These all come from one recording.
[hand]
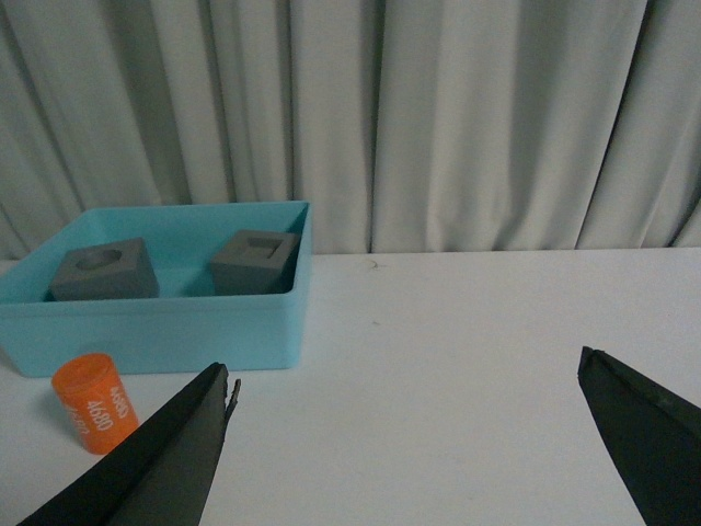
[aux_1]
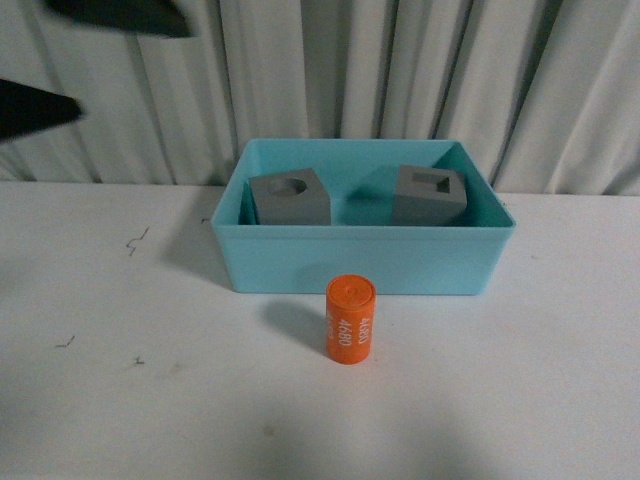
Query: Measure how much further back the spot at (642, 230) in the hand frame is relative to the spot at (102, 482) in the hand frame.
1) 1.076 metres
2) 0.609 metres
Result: 2)
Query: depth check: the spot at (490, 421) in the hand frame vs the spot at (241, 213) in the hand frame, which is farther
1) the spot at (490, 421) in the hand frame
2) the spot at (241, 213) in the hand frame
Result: 2)
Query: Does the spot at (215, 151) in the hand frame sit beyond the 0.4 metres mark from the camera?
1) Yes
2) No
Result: 1)
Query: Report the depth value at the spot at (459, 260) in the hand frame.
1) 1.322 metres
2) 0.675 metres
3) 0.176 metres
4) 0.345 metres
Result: 2)
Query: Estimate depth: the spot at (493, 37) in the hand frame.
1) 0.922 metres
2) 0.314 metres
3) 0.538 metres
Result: 3)
